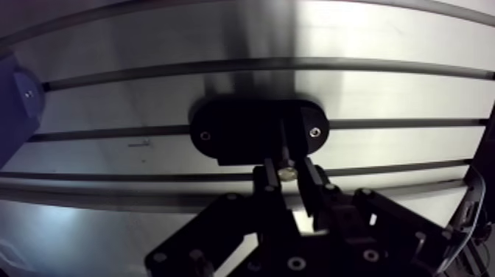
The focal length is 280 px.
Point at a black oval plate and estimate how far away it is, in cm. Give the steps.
Pixel: (236, 132)
Edges: (189, 131), (328, 131)
Span in pixels = 328 − 189 = 139 px
Actual span ≈ 10.4 cm
Distance = focal length × actual span ÷ span in pixels = 280 × 10.4 ÷ 139 = 20.9 cm
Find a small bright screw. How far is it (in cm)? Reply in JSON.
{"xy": [205, 135], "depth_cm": 20.8}
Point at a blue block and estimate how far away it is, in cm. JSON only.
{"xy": [15, 103], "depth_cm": 18.5}
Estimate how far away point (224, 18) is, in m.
0.170
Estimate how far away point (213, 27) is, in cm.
17.4
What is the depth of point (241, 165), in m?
0.214
